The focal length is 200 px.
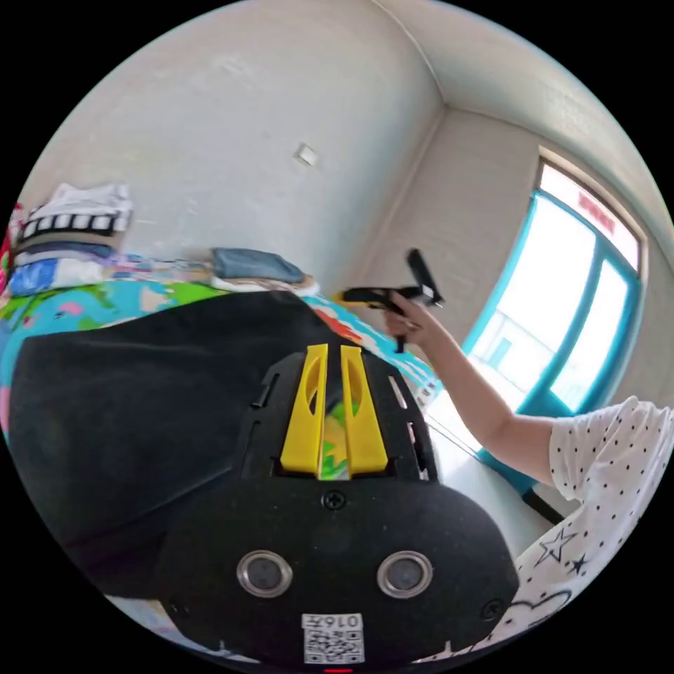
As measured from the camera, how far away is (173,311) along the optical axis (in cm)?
25.8

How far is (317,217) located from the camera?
1.106 meters

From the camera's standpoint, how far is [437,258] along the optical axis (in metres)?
1.452

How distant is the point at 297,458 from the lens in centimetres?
6.1

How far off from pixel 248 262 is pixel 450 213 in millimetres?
1628

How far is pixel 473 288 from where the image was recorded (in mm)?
1335

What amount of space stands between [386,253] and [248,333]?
1729 mm

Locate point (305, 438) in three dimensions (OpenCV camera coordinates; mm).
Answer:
(-13, 35, 68)

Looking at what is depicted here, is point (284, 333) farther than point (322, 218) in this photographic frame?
No

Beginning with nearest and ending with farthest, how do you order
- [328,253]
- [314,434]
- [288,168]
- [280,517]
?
[280,517] → [314,434] → [288,168] → [328,253]

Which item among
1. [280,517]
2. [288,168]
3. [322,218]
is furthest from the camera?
[322,218]

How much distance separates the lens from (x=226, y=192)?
2.147 feet

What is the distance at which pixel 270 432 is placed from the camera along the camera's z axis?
69 mm

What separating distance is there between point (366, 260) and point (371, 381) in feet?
6.141

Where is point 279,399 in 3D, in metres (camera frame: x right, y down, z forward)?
(-0.026, 0.024, 0.082)

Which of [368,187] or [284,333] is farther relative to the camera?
[368,187]

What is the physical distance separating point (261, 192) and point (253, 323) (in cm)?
87.7

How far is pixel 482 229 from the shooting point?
3.881ft

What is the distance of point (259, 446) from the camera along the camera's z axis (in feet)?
0.208

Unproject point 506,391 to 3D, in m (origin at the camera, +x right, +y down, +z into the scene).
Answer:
(1.660, 0.473, 1.504)

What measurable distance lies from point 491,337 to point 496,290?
1.670ft

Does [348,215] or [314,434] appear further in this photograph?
[348,215]

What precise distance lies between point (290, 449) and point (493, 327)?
2.072 m
